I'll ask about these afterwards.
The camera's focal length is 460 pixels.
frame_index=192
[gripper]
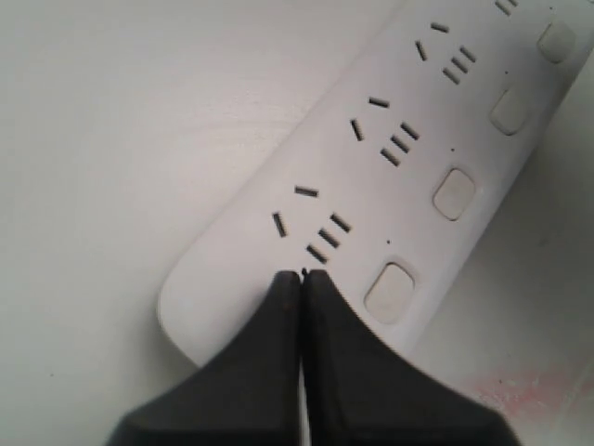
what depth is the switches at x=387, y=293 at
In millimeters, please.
144 mm
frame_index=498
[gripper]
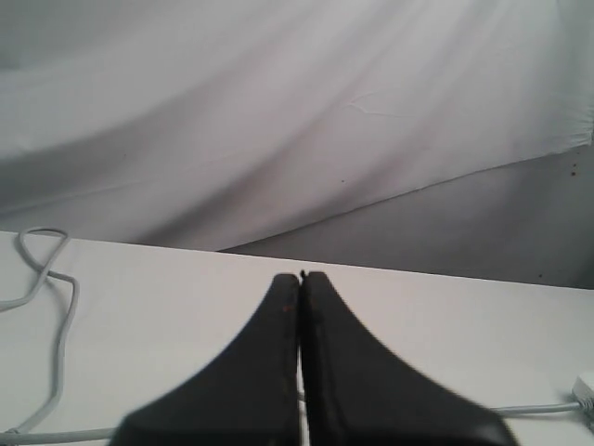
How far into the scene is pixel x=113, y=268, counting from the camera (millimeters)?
611 mm
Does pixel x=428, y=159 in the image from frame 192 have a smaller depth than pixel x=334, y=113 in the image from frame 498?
yes
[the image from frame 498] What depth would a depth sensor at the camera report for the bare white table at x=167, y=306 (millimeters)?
544 mm
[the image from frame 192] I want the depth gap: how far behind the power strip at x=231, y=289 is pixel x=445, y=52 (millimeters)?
45 mm
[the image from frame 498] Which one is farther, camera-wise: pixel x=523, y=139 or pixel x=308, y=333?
pixel x=523, y=139
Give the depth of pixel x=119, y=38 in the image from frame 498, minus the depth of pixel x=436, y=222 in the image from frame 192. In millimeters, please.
613 mm
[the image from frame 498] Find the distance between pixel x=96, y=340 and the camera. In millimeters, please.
469 mm
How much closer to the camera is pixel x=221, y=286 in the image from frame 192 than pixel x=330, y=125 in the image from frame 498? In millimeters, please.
791 mm
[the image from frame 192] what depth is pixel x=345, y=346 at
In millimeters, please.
80 mm
